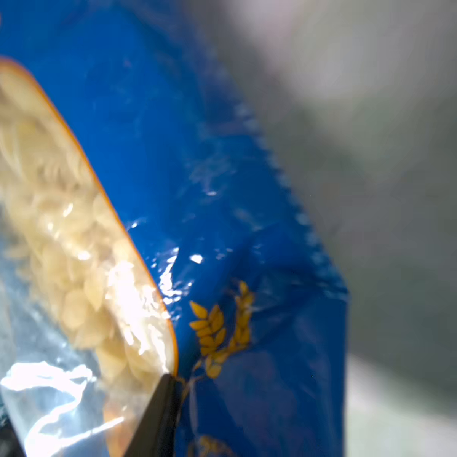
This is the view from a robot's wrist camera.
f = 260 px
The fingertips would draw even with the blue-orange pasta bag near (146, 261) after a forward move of 0.7 inches.
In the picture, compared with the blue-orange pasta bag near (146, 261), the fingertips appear lower.
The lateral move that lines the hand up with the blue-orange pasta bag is 0.7 inches left.
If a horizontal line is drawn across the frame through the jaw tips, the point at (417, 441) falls below it.
